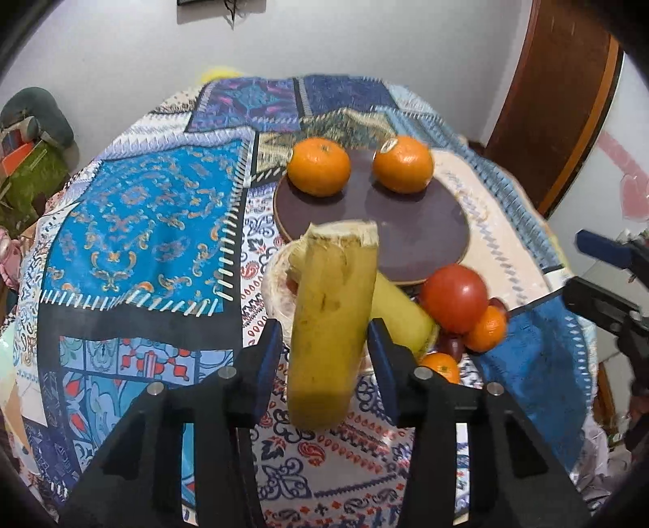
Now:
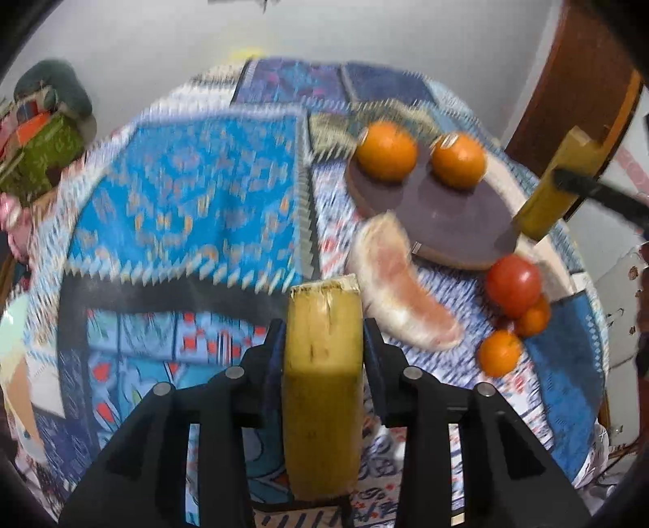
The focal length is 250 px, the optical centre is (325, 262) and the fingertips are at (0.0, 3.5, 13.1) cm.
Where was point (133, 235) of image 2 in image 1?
[91, 270]
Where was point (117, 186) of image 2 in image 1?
[78, 224]
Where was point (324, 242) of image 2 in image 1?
[245, 270]
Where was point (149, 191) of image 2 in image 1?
[102, 228]
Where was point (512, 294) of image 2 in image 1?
[450, 309]
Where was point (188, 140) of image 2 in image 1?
[141, 174]
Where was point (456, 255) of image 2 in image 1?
[393, 267]
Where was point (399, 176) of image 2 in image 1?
[331, 190]
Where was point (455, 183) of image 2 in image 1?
[400, 188]
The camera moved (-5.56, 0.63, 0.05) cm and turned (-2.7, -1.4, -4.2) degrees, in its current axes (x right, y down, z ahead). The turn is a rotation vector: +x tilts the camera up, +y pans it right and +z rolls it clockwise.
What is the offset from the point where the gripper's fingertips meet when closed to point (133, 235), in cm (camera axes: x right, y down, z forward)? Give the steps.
Match in image 1: (91, 270)
Lens distortion: too large to triangulate
Depth ≈ 15.4 cm
Right of the camera ≈ -15.1 cm
Down from the camera ≈ -2.1 cm
From the fingertips = (right, down, depth) − fingertips = (-15.1, -2.1, 15.4) − (0.0, 3.5, 13.1) = (-15.1, -5.6, 2.3) cm
Between the fingers? no
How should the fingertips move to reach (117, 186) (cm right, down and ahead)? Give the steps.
Match in image 1: (78, 224)
Lens distortion: too large to triangulate
Depth ≈ 15.9 cm
Right of the camera ≈ -18.8 cm
Down from the camera ≈ -6.8 cm
From the fingertips = (right, down, depth) − fingertips = (-18.8, -6.8, 15.9) − (0.0, 3.5, 13.1) = (-18.8, -10.3, 2.8) cm
Between the fingers? no
